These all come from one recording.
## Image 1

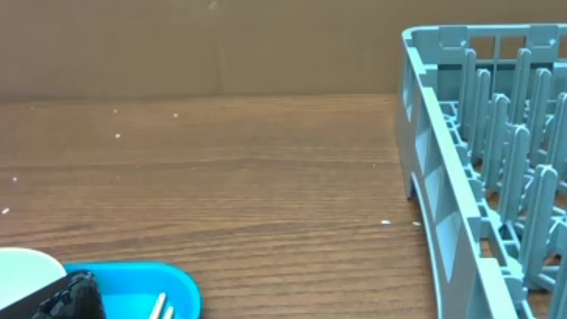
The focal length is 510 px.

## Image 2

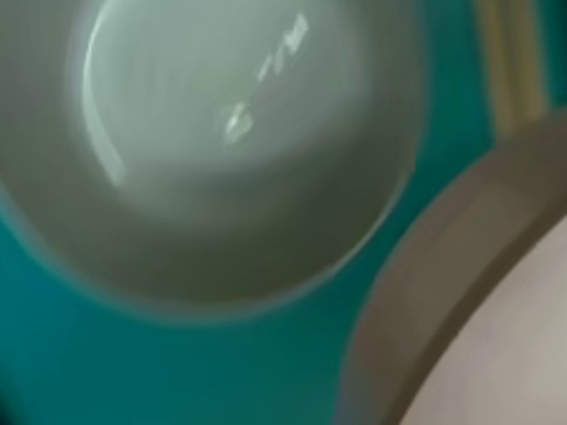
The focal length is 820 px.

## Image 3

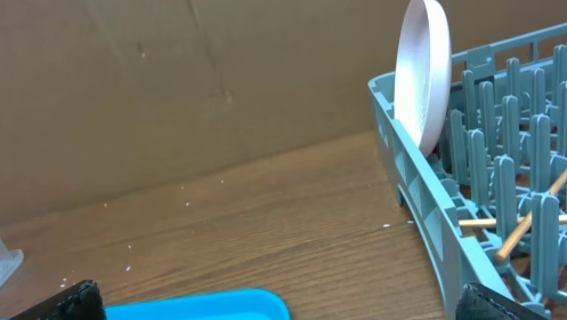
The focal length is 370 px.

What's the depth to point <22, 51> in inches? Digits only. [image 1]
25.3
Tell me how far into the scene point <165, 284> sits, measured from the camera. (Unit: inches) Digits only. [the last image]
16.3
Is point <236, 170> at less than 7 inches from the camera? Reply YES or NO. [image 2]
NO
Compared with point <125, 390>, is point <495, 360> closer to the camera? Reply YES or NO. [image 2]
YES
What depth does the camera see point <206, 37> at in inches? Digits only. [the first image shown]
23.8
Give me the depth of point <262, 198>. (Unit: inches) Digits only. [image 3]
20.6
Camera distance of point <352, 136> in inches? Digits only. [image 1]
20.7
